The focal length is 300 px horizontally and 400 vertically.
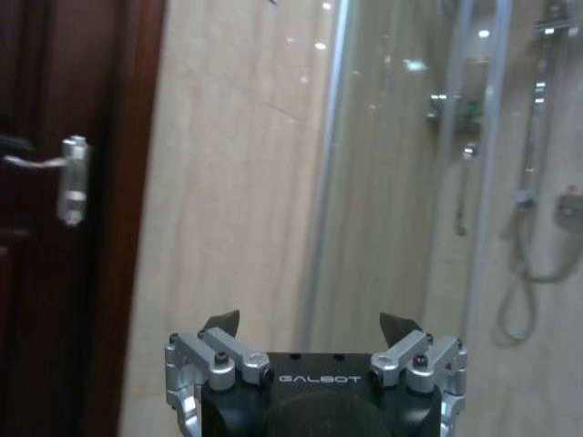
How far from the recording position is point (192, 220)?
2.433ft

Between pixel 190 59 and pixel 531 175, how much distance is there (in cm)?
131.4

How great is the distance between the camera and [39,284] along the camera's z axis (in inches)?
25.43

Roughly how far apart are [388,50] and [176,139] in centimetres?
62.6

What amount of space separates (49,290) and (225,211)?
0.407 meters

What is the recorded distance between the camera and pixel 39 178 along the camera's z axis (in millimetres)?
625

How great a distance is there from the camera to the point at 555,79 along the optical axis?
1182 millimetres

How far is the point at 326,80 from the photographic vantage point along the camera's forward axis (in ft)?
3.175

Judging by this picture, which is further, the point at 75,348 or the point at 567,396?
the point at 567,396

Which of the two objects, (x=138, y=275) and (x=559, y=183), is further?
(x=559, y=183)

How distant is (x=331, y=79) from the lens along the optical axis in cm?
96.1

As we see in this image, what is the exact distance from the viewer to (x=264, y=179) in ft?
2.816

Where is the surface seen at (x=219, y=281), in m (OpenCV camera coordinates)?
(-0.204, 0.120, 0.800)

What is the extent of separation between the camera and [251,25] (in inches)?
31.15

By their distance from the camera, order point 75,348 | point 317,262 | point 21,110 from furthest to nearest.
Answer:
point 317,262 > point 75,348 > point 21,110

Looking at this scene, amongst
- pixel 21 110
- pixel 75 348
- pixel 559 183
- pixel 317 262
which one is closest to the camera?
pixel 21 110

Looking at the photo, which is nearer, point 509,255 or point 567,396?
point 567,396

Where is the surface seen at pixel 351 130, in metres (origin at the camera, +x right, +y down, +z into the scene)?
(0.180, -0.220, 0.948)

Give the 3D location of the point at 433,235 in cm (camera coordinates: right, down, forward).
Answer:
(32.2, 2.3, 68.9)

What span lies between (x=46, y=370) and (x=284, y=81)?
2.616 ft

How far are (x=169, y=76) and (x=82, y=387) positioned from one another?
0.557 metres

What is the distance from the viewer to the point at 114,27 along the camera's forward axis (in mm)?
677

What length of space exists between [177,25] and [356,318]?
71.8 centimetres
